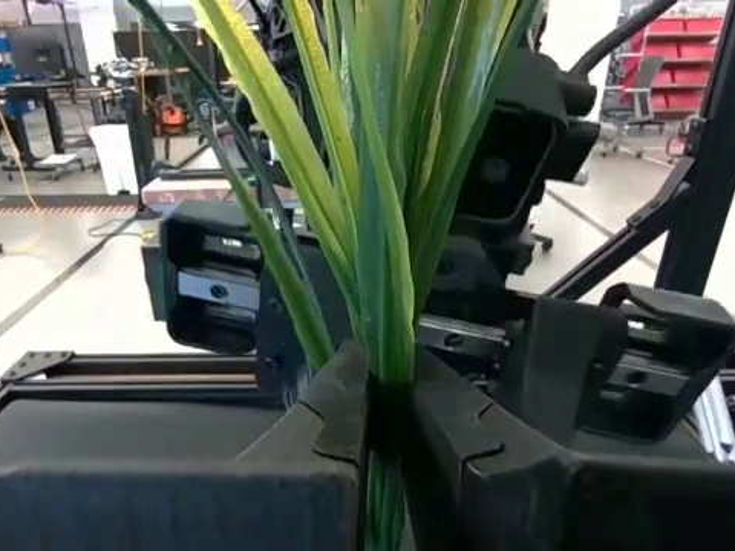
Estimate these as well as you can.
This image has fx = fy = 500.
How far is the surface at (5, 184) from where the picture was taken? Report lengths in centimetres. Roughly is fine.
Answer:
Roughly 446cm.
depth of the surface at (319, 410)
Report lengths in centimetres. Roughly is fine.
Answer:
Roughly 7cm.
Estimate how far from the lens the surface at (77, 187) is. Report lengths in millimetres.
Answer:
Roughly 4464mm.
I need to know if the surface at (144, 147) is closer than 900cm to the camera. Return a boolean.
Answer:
True
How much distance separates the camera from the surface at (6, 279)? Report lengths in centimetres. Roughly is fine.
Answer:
Roughly 292cm.
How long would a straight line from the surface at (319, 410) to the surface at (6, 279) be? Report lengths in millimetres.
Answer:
Roughly 3619mm.
